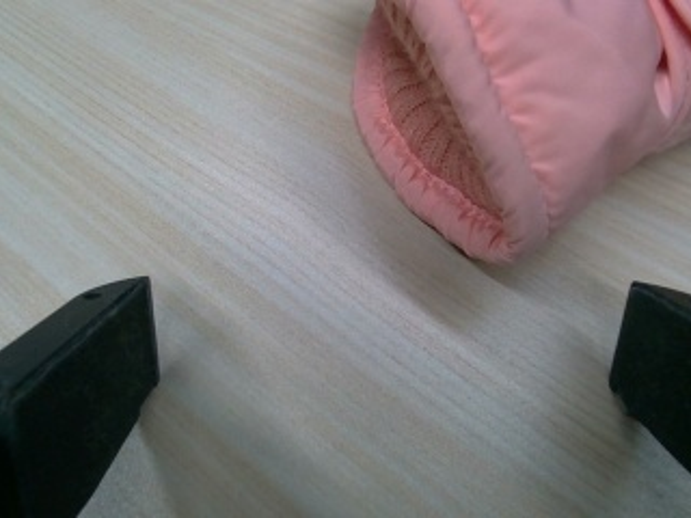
point [180, 385]/point [9, 70] closer to camera:
Point [180, 385]
the pink ski glove seen at [568, 102] z-depth:
3.1 in
point [629, 383] z distance from camera:
3.3 in
dist point [44, 61] to the pink ski glove seen at [568, 102]:
5.7 in
foreground pick, point [653, 270] vs point [44, 61]:
Point [653, 270]
